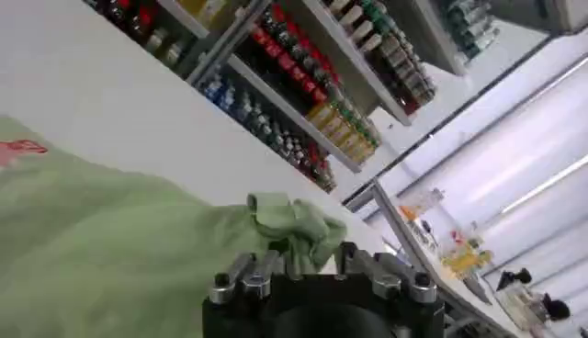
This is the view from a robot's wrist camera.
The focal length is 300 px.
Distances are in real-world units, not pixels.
[request] So how far is point column 558, row 215 from point column 565, row 276? Reply in plain English.
[reply] The straight-line distance between point column 558, row 215 and point column 565, row 276 is 135 centimetres.
[request] Not the pixel distance, the real one: how far is point column 548, row 163 from point column 118, row 150? Reply in plain English.
[reply] The distance separating point column 548, row 163 and point column 118, row 150 is roughly 373 centimetres.
[request] Can you measure point column 56, row 59 to point column 255, row 135? Reply in plain English.
[reply] The real-world distance between point column 56, row 59 and point column 255, row 135 is approximately 109 centimetres.
[request] camera to point column 255, row 135 distance pls
Reply in plain English.
[reply] Looking through the camera, point column 255, row 135 is about 138 centimetres away.
[request] Guess how far point column 79, row 84 is from the lens. Reply in plain English.
[reply] Point column 79, row 84 sits 29 centimetres from the camera.
[request] Camera-wise, point column 548, row 163 or point column 118, row 150, which is closer? Reply in plain English.
[reply] Of point column 548, row 163 and point column 118, row 150, the camera is closer to point column 118, row 150.
[request] From the viewpoint of this shot, is point column 565, row 276 under 760 centimetres away? Answer yes or no.
[reply] Yes
